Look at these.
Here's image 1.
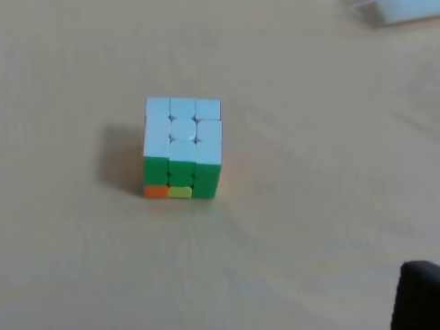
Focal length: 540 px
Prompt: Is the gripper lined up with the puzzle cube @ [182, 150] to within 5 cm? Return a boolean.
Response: true

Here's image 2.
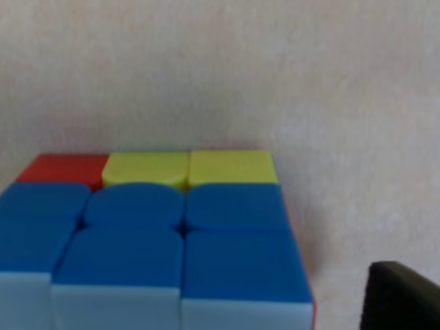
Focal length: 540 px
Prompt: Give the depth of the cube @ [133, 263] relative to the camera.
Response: 9 cm.

